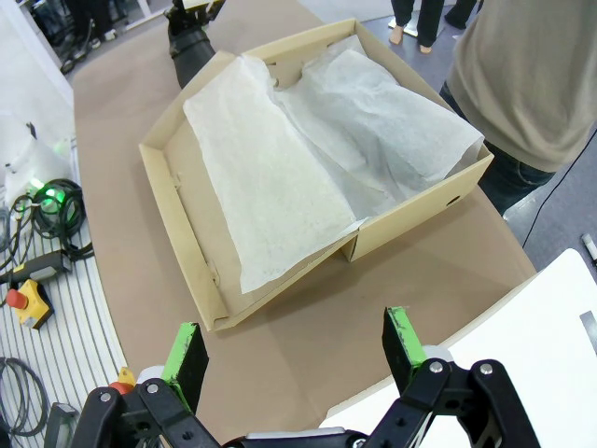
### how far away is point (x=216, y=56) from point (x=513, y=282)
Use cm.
Best guess: 55.6 cm.

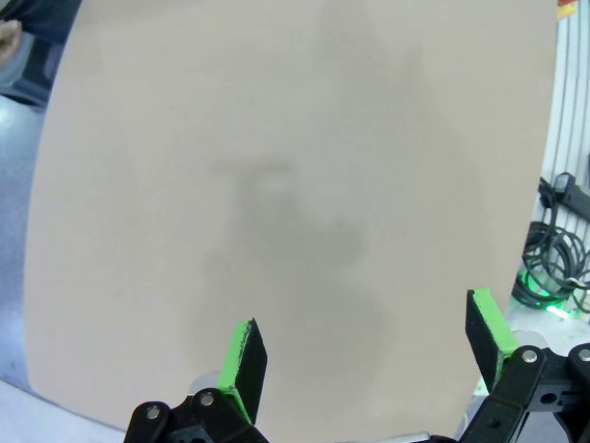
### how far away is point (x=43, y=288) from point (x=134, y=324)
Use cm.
Best guess: 13.1 cm.

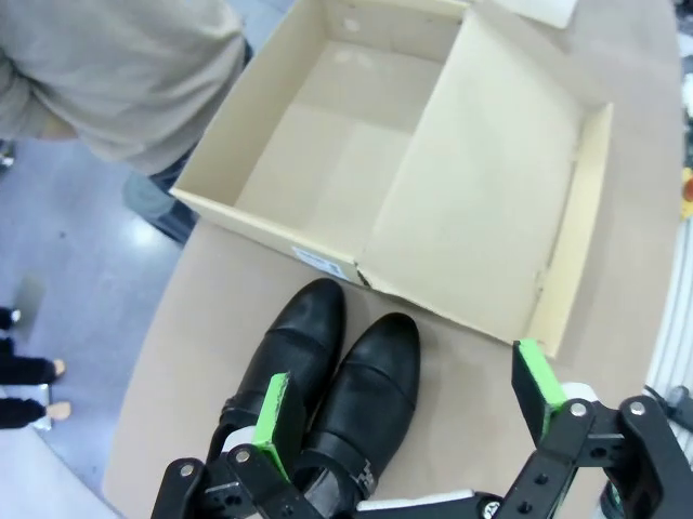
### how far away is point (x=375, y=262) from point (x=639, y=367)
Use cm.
Best guess: 34.4 cm.

